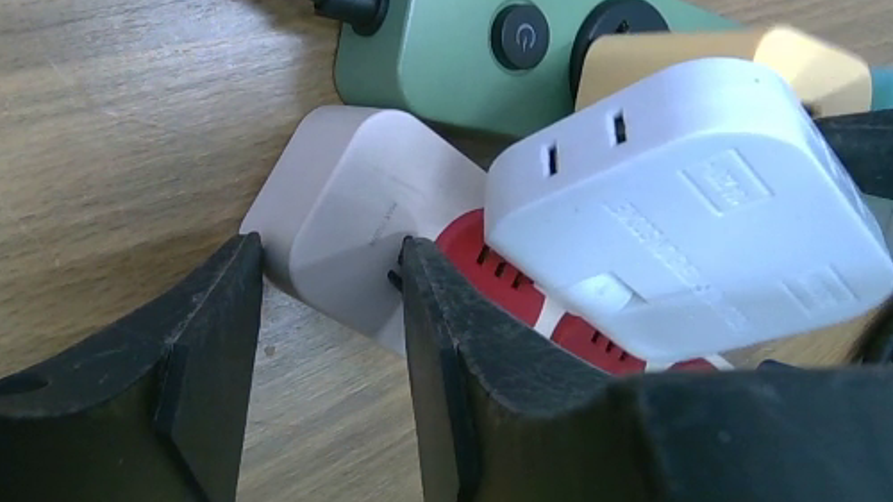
**When the white plug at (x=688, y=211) is moved to the green power strip, does it go right or left in the photo?**
Left.

**In this photo, with respect to the white plug, does the yellow charger appear left or right?**
Right.

**Which direction in the image, down or up, should the white plug be moved toward the green power strip?**
Up.

**To head to the white plug, should the yellow charger move down or up in the image?**
Down.

**Would a 30 mm gap between the fingers be wide enough for the white plug?**
No.

